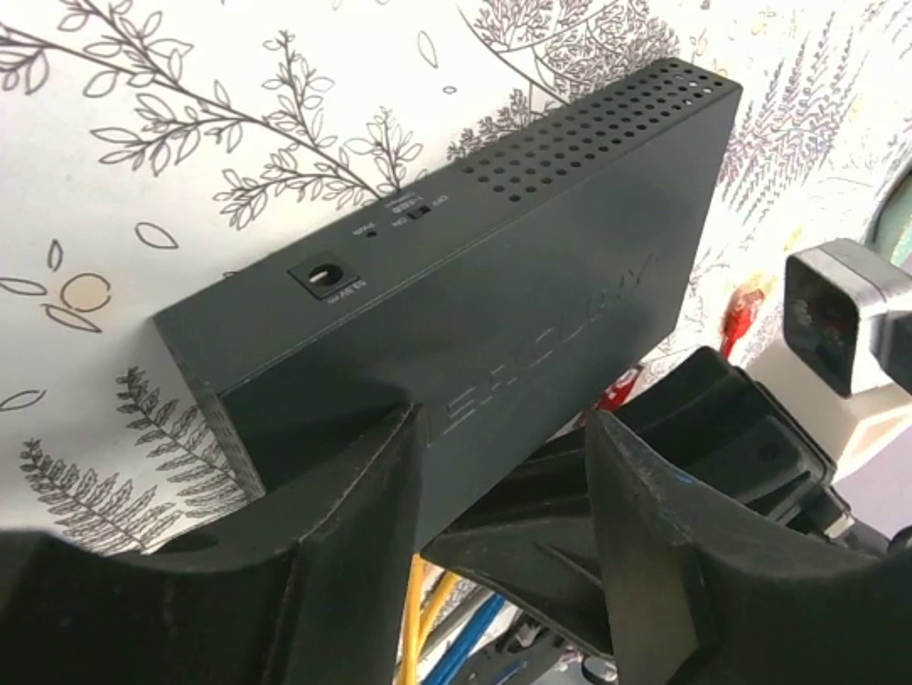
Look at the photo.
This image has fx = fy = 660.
> What's the distance from the claw tips to the switch near column 488, row 252?
38 mm
